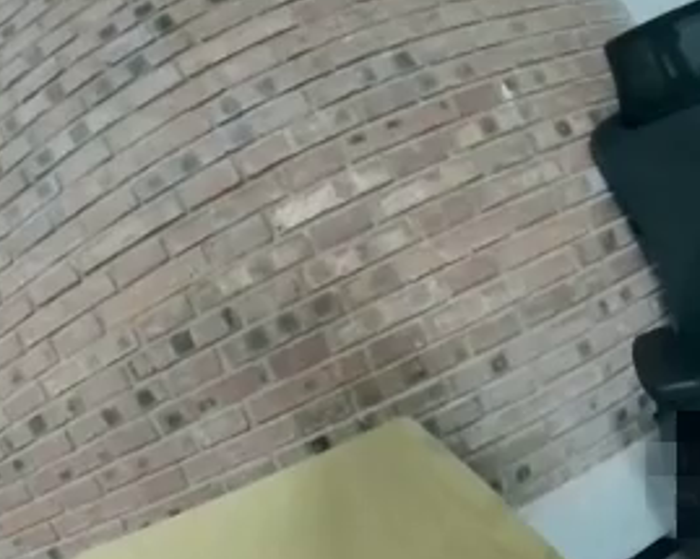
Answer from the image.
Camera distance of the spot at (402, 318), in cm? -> 75.7
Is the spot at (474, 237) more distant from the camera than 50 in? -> No.
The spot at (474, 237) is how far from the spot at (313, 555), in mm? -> 649
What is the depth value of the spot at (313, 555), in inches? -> 11.4
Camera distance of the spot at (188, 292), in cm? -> 68.9
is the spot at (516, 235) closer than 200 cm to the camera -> Yes.
